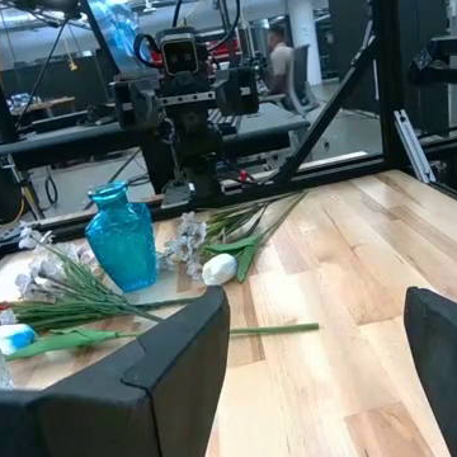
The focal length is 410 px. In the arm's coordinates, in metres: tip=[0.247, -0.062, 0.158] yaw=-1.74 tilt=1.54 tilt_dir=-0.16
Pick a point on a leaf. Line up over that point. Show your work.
Leaf: at (70, 338)
Where the gripper would land: below the image
Offset right in the image ≈ -0.251 m
Offset up in the image ≈ 0.247 m
Image right, in the arm's axes = (cos(yaw), sin(yaw)) = (cos(-1.74), sin(-1.74)) = (-0.168, -0.986)
Image up, in the arm's axes = (-sin(yaw), cos(yaw)) = (0.986, -0.168)
Move = offset right · image right + offset up · image up = -0.251 · (-0.168, -0.986) + 0.247 · (0.986, -0.168) = (0.286, 0.206) m
Goal = tip + move = (0.247, -0.062) + (0.286, 0.206) = (0.533, 0.144) m
Length of the move = √(0.286² + 0.206²) = 0.352 m
Lined up before moving (within 0.02 m)? 0.352 ≥ 0.02, so no
